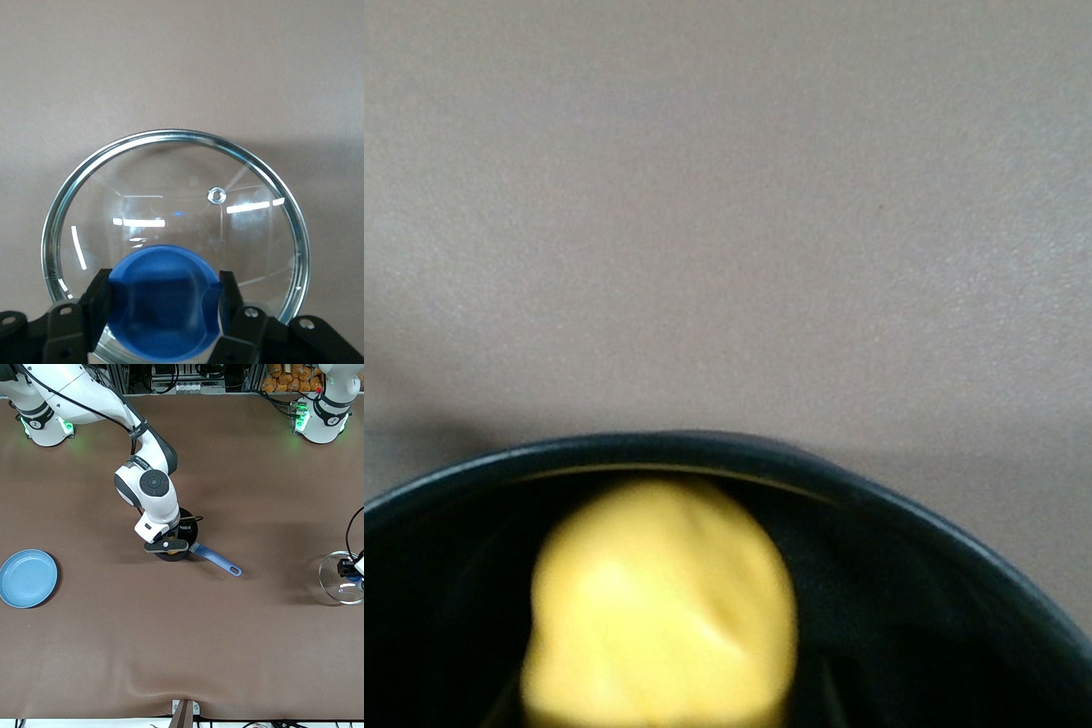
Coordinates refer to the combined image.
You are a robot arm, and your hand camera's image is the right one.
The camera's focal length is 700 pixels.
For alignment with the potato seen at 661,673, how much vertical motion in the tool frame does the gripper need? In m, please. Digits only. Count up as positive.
+0.019
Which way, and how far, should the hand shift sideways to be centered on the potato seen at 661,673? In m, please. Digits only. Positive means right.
-0.001
